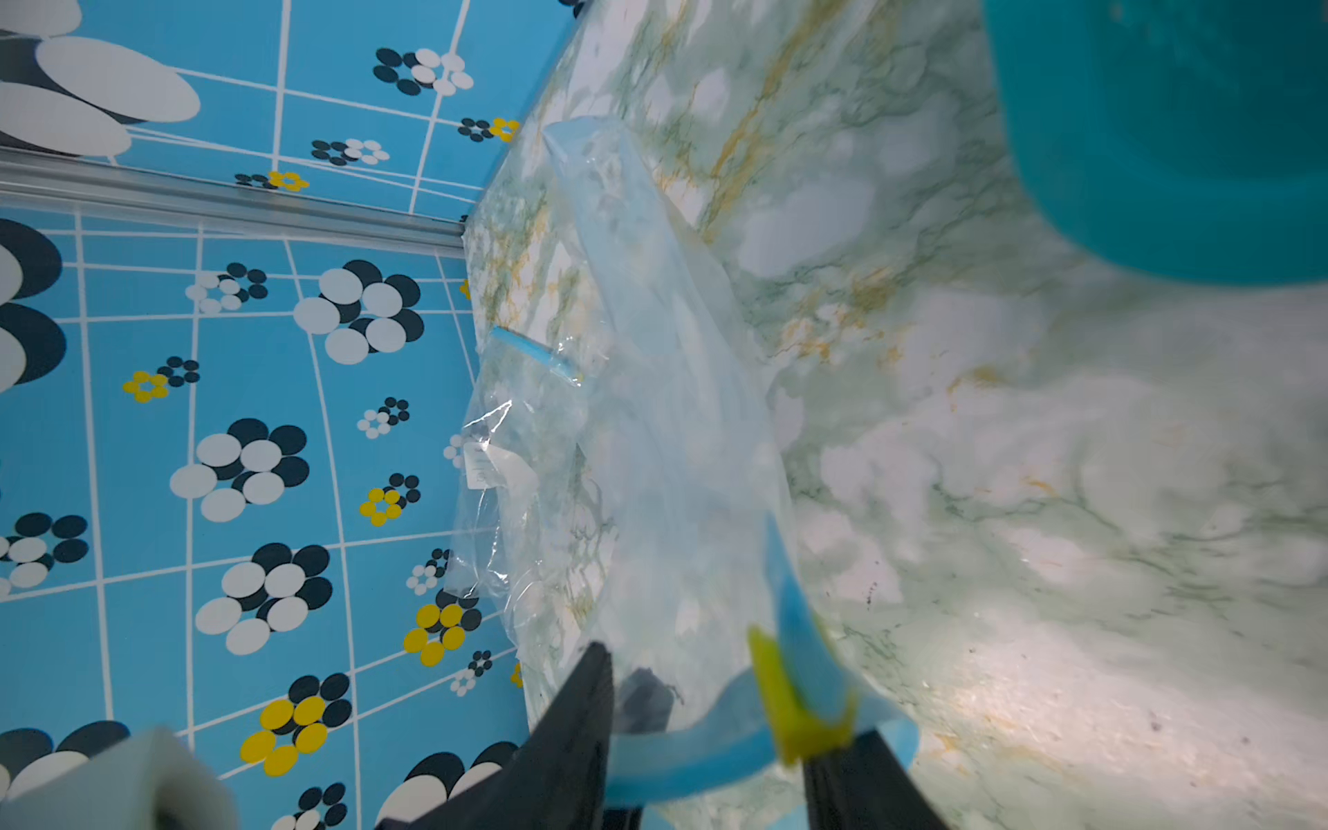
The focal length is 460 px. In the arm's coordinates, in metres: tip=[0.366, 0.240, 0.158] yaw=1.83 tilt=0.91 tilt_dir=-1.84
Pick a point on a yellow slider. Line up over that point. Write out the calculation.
Yellow slider: pixel (790, 705)
Where the gripper would land: (959, 523)
Offset right in the picture ≈ 0.026 m (measured in the arm's xy plane; from this camera angle, the point appears left of the landing spot)
Offset up in the picture ≈ 0.008 m (measured in the arm's xy plane; from this camera angle, the point appears below the landing spot)
Picture right, in the arm's axes = (cos(yaw), sin(yaw)) = (cos(1.83), sin(1.83)) = (-0.256, 0.967)
Picture up, in the arm's axes = (-sin(yaw), cos(yaw)) = (-0.967, -0.256)
Move = offset right * picture right + offset up * picture up = 0.026 * (-0.256, 0.967) + 0.008 * (-0.967, -0.256) = (-0.014, 0.023) m
Target = tip + move = (0.366, 0.240) + (-0.014, 0.023) = (0.352, 0.263) m
Length of the move = sqrt((-0.014)^2 + 0.023^2) = 0.027 m
Lined up already (within 0.02 m)? 0.027 >= 0.02, so no
